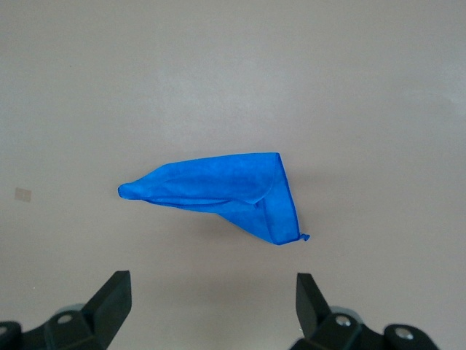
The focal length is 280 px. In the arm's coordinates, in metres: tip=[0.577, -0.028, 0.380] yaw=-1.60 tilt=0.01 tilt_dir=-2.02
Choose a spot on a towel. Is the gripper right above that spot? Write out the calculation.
Towel: at (226, 197)
Spot straight below the gripper: (224, 183)
Gap right in the picture ≈ 0.002 m
Gap up in the picture ≈ -0.025 m
Picture right, in the arm's axes = (cos(yaw), sin(yaw)) = (cos(-1.60), sin(-1.60)) = (-0.029, -1.000)
Picture up, in the arm's axes = (-sin(yaw), cos(yaw)) = (1.000, -0.029)
Move = gap right × picture right + gap up × picture up = 0.002 × (-0.029, -1.000) + (-0.025) × (1.000, -0.029) = (-0.025, -0.001) m
New position = tip + move = (0.577, -0.028) + (-0.025, -0.001) = (0.552, -0.029) m
Distance to move = √((-0.025)² + (-0.001)²) = 0.025 m
Lined up (within 0.02 m)? 0.025 ≥ 0.02, so no
